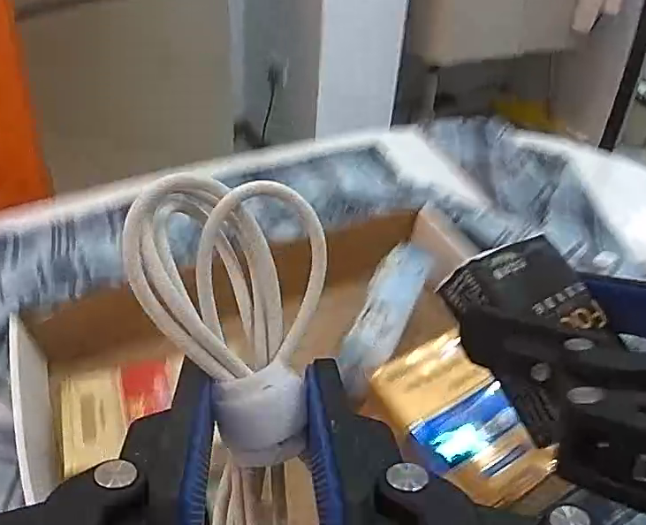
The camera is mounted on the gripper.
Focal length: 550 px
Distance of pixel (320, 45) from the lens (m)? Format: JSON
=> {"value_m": 1.178}
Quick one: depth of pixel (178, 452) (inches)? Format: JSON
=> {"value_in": 3.3}
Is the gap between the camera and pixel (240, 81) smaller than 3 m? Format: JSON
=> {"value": true}
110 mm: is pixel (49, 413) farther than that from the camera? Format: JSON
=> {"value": true}
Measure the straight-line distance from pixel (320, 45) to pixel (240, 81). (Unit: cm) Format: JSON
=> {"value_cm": 52.8}
